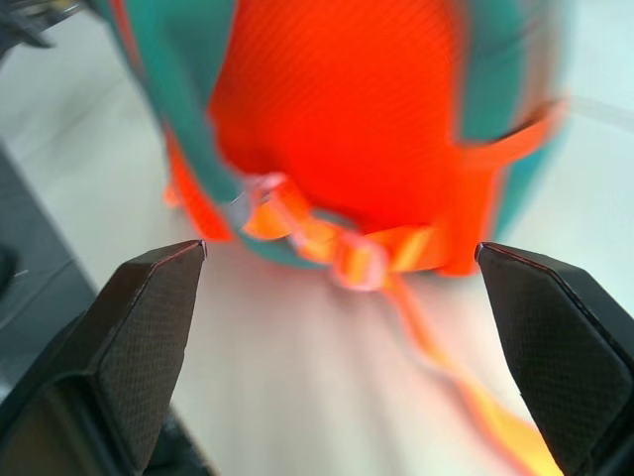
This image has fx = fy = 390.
**Question:** From where this photo was taken, how far away is the spot at pixel (437, 16) (centimetres)? Format: JSON
**Answer:** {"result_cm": 11.3}

**Question:** distance camera the spot at pixel (167, 383)
In centimetres, please. Format: JSON
**Answer:** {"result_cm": 7.9}

**Question:** Please determine whether the spot at pixel (371, 417) is closer to the camera than the spot at pixel (191, 254). Format: JSON
**Answer:** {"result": false}

**Question:** From the camera, how far is the spot at pixel (143, 317) (centimetres)? Format: JSON
**Answer:** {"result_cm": 6.7}

**Question:** Range to the spot at pixel (152, 425) (centimetres)? Format: JSON
**Answer:** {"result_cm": 7.2}

**Question:** Where along the depth axis is the spot at pixel (501, 314), counting from the camera (centimetres)? Format: JSON
**Answer:** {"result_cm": 9.1}

**Question:** How far is the spot at pixel (437, 16) away from the spot at pixel (152, 425) (centimetres)? Format: JSON
**Answer:** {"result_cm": 12.6}

**Question:** What's the as-the-crow-flies distance from the spot at pixel (371, 417) to the spot at pixel (143, 317) (centimetres)? Format: JSON
**Answer:** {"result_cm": 14.8}

